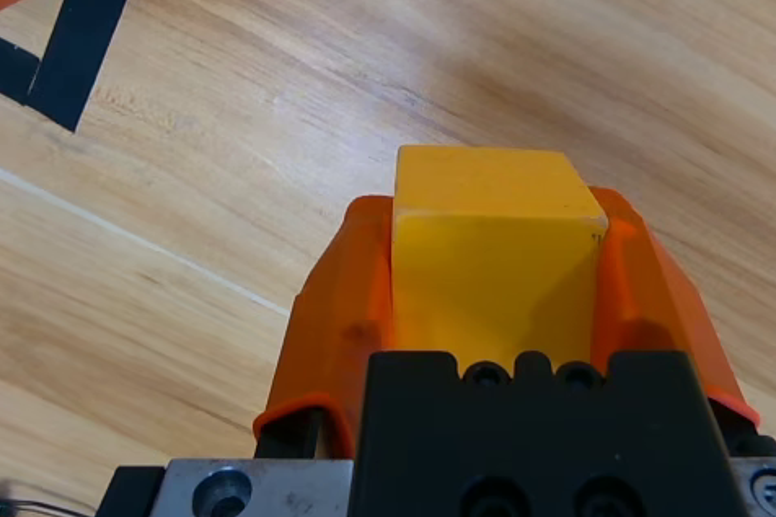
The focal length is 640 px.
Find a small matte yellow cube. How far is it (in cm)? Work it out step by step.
Pixel: (501, 229)
Edges: (391, 255), (595, 265)
Span in pixels = sqrt((595 - 391)**2 + (265 - 255)**2) = 204 px
Real span ~ 3.9 cm
Distance = focal length * real span / span in pixels = 640 * 3.9 / 204 = 12.2 cm
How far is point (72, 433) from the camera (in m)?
0.277
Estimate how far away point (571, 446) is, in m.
0.070
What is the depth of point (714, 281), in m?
0.251
